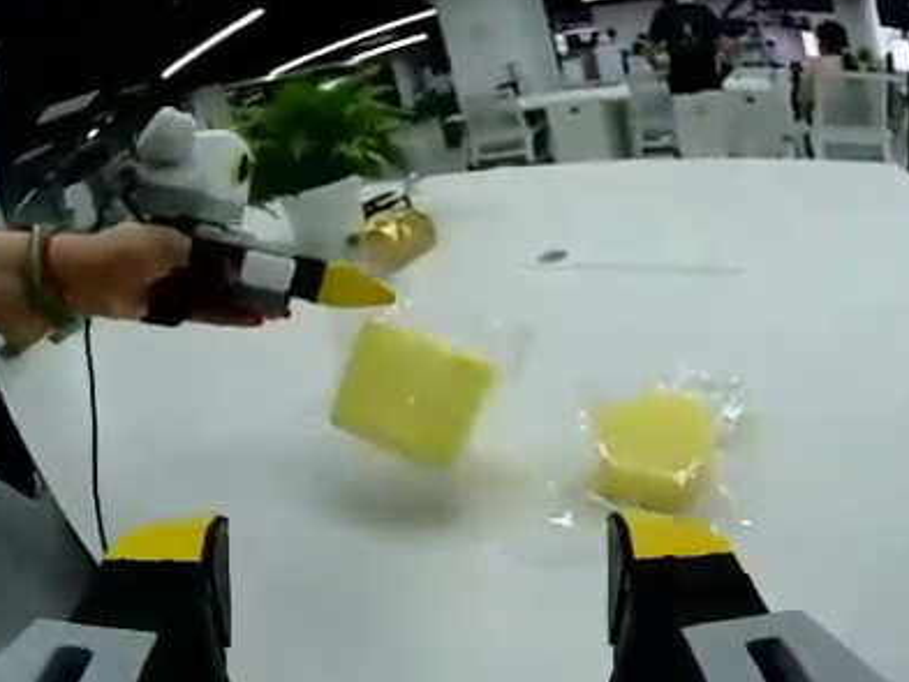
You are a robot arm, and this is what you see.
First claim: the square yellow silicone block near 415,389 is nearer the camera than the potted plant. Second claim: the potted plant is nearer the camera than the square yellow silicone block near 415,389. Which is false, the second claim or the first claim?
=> the second claim
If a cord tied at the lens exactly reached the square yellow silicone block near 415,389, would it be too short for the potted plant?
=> yes
